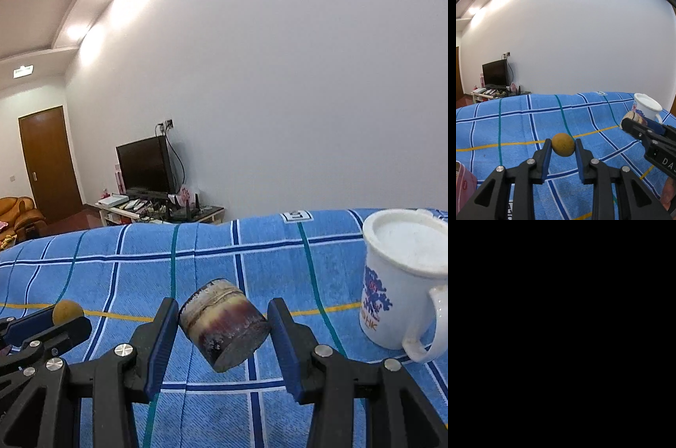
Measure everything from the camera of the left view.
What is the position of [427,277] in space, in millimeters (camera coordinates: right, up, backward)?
(131, -31, -112)

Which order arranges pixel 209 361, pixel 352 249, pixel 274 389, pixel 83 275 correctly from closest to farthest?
pixel 209 361, pixel 274 389, pixel 352 249, pixel 83 275

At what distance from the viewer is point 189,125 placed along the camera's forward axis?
5.038ft

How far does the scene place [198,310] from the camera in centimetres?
10.3

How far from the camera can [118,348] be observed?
7.3cm

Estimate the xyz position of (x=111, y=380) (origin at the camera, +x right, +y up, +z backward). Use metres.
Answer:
(-0.035, -0.047, -0.057)

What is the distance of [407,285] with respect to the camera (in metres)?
0.124

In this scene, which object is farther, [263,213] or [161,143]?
[161,143]

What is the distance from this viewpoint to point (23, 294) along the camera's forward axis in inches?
10.04

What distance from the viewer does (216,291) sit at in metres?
0.109

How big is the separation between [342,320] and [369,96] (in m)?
0.995

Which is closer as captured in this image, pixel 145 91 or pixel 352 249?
pixel 352 249

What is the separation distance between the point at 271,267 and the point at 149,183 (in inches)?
70.61

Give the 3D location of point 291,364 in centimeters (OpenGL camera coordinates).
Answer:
(2.4, -4.9, -7.2)

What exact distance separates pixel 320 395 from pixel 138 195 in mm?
2143

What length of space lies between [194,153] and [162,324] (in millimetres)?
1609

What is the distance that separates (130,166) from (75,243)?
182.3cm

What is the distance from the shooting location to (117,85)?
1975 millimetres

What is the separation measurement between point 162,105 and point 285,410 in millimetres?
1920

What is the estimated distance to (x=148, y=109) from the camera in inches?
70.26

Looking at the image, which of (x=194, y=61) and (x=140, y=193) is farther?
(x=140, y=193)

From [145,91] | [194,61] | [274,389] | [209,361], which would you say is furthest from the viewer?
[145,91]

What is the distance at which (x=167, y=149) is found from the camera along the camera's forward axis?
5.289ft
